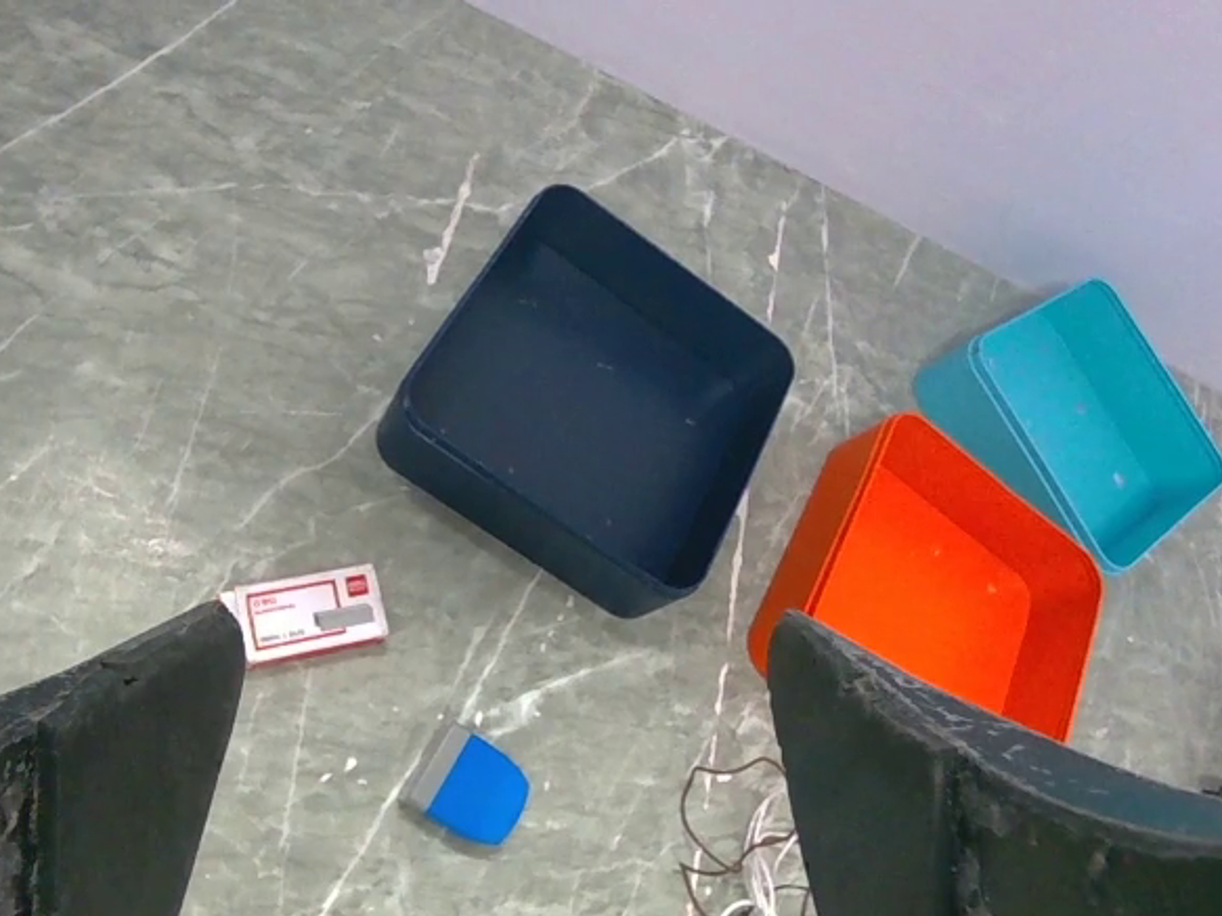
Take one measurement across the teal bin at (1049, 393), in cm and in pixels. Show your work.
True size ~ 19.7 cm
Edge pixels: (1000, 326), (1152, 545)
Size in pixels = sqrt((1152 - 1000)**2 + (545 - 326)**2) = 267 px
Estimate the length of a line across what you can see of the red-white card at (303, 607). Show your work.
True size ~ 3.7 cm
Edge pixels: (298, 578), (312, 654)
Size in pixels = sqrt((312 - 298)**2 + (654 - 578)**2) = 77 px
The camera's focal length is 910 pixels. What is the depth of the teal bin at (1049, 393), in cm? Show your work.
Distance = focal length * true size / size in pixels = 910 * 19.7 / 267 = 67.1 cm
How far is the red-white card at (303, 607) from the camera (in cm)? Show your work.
Distance = focal length * true size / size in pixels = 910 * 3.7 / 77 = 43.7 cm
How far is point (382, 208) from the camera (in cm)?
53.2
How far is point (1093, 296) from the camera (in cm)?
69.4
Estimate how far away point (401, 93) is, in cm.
56.3
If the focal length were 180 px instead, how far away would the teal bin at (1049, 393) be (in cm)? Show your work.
Distance = focal length * true size / size in pixels = 180 * 19.7 / 267 = 13.3 cm
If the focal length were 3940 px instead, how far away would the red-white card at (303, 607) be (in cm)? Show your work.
Distance = focal length * true size / size in pixels = 3940 * 3.7 / 77 = 189.3 cm
